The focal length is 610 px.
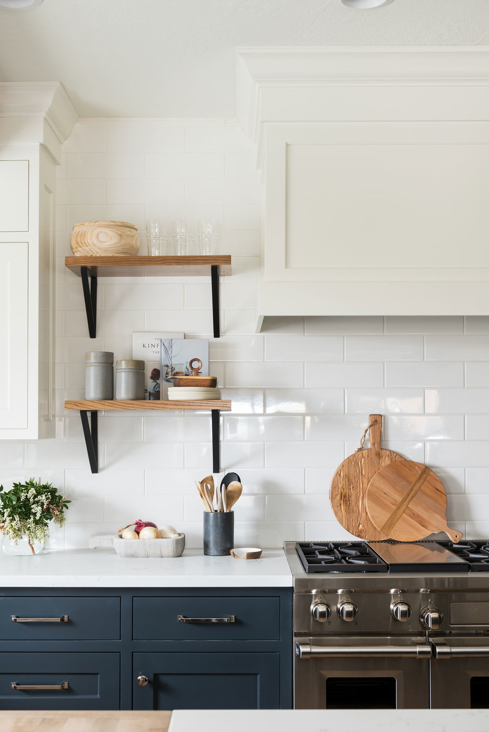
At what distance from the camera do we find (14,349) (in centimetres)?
231

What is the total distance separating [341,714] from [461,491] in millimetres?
1682

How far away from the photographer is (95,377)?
2.36 m

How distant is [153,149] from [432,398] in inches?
61.4

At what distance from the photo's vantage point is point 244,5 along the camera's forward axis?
186cm

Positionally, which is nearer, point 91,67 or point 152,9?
point 152,9

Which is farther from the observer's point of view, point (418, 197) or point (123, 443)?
point (123, 443)

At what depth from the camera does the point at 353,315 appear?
212 cm

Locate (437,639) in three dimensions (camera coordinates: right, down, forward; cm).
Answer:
(60, 86, 192)

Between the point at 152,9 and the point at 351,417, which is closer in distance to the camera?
the point at 152,9

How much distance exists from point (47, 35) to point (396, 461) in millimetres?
1999

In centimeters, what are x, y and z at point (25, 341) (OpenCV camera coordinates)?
(-82, -9, 231)

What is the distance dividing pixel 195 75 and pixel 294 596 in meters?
1.87

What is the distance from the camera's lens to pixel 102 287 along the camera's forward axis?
8.43 ft

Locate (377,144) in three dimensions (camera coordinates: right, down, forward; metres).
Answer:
(0.46, -0.77, 2.14)

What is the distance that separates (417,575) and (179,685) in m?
0.84

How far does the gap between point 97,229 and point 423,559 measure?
1675mm

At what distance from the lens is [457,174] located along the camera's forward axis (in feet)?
6.99

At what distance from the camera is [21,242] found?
232cm

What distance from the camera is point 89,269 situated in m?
2.44

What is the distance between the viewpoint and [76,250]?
2367 mm
